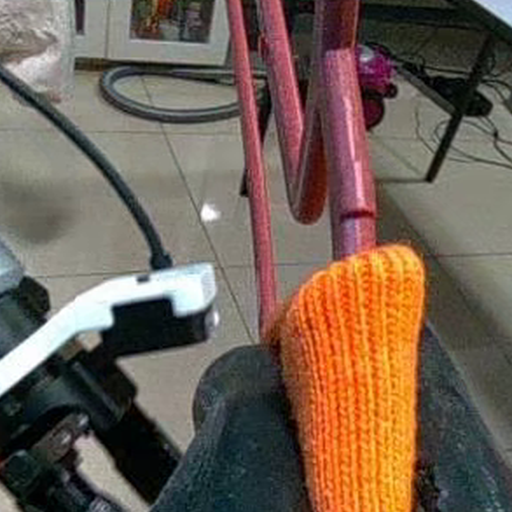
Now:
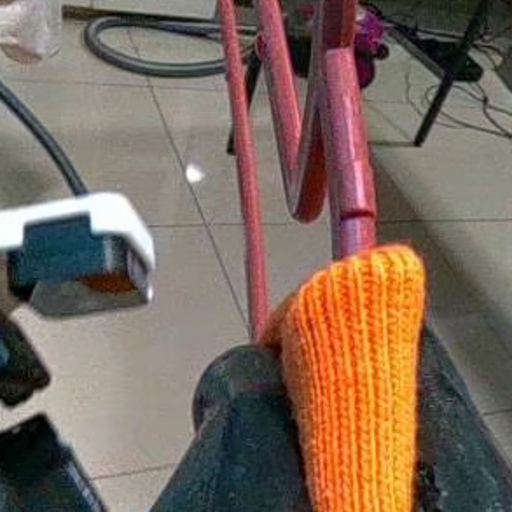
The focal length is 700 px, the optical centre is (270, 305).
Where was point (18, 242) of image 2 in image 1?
moved
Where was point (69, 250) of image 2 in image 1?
moved
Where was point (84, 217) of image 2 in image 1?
moved
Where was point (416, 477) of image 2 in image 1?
on the gripper
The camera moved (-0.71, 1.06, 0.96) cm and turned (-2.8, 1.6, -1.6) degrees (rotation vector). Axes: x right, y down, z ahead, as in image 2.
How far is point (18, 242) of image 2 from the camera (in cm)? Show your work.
Same point in image 1: it moved, so can't triangulate
Estimated depth ≈ 21.7 cm
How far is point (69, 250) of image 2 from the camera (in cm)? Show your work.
Same point in image 1: it moved, so can't triangulate
Estimated depth ≈ 21.7 cm
